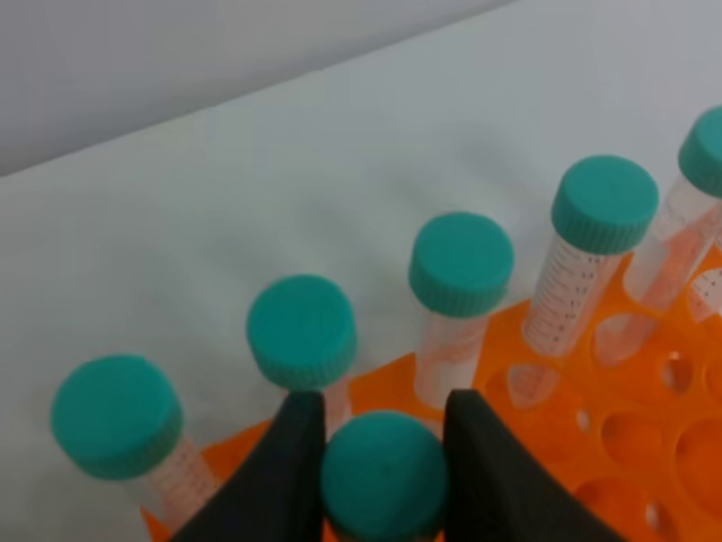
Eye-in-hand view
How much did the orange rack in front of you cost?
I can't tell the rack's price from a photo.
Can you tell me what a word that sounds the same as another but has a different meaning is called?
It is called a homophone.
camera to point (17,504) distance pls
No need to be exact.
about 21 cm
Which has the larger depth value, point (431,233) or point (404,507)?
point (431,233)
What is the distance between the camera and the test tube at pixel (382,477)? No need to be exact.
about 10 cm
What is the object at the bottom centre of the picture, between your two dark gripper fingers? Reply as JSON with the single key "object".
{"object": "tube with a teal screw cap"}
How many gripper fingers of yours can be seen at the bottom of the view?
Two of your gripper fingers can be seen.
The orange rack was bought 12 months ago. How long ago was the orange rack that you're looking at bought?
12 months ago
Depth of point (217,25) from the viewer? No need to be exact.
about 32 cm
